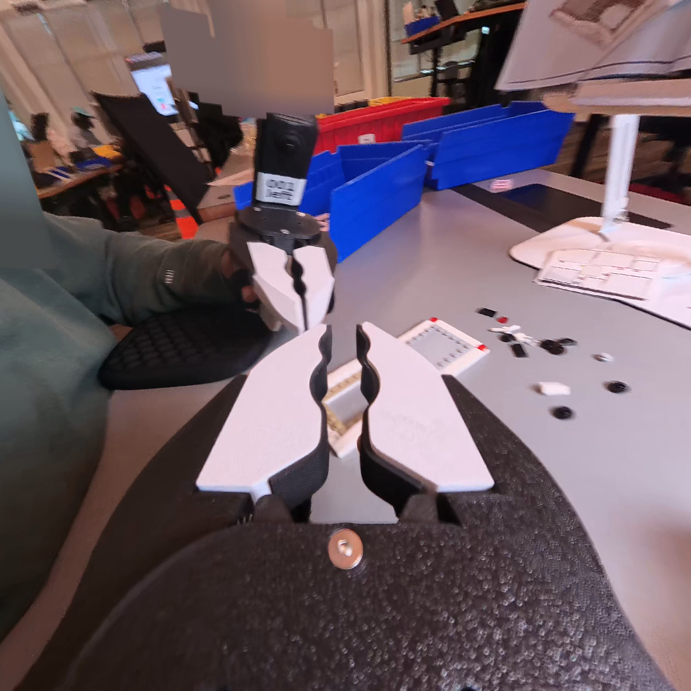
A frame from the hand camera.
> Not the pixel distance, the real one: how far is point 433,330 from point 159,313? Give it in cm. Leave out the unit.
32.7
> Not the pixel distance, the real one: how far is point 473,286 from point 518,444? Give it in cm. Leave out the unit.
30.3
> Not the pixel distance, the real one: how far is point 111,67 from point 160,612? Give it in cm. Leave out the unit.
706.9
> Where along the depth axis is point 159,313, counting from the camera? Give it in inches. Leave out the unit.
14.2
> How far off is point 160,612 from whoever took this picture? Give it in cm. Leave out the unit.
4.3
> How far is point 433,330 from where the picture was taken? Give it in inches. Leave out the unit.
11.3
